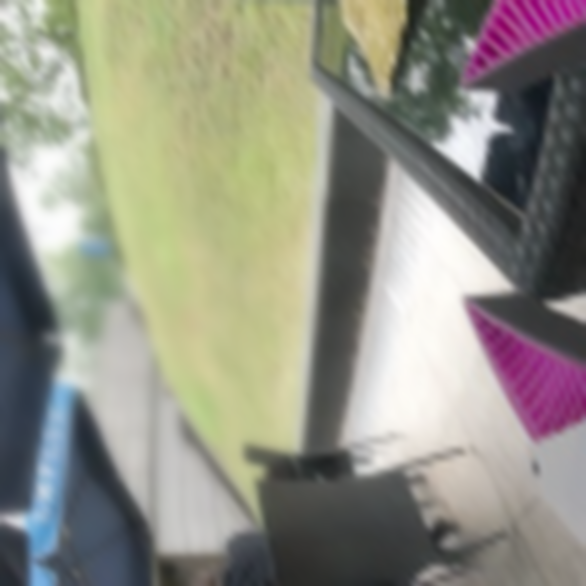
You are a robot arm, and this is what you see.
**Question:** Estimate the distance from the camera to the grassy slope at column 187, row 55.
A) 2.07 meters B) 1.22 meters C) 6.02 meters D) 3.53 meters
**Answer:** D

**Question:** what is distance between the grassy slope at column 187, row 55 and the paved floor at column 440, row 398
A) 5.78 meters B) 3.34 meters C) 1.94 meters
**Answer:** B

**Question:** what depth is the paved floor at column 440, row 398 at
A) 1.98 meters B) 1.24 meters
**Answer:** A

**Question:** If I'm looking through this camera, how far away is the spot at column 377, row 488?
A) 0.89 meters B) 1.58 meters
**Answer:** B

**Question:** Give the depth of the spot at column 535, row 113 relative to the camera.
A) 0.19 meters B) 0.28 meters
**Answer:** B

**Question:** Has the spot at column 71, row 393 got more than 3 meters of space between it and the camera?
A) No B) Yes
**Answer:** A

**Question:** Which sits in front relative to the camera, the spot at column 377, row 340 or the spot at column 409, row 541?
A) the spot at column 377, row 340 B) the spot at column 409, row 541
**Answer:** B

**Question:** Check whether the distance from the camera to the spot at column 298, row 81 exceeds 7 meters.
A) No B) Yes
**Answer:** A

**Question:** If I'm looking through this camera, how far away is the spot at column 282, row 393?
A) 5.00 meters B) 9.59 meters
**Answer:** A

